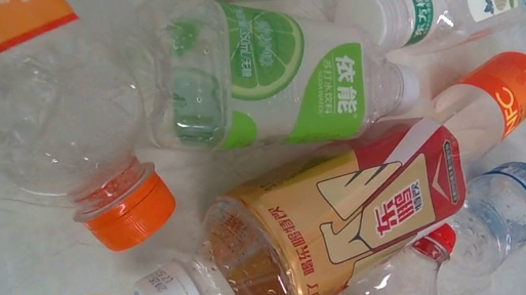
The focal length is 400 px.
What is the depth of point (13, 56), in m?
0.103
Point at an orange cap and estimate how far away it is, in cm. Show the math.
Position in the image: (134, 219)
Opposite edges: (101, 241), (169, 191)
Size in pixels = sqrt((169 - 101)^2 + (241 - 191)^2) = 84 px
Actual size: about 2.9 cm
Depth = focal length * actual size / size in pixels = 400 * 2.9 / 84 = 13.8 cm
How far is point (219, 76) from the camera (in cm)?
14.3
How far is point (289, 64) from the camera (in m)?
0.162
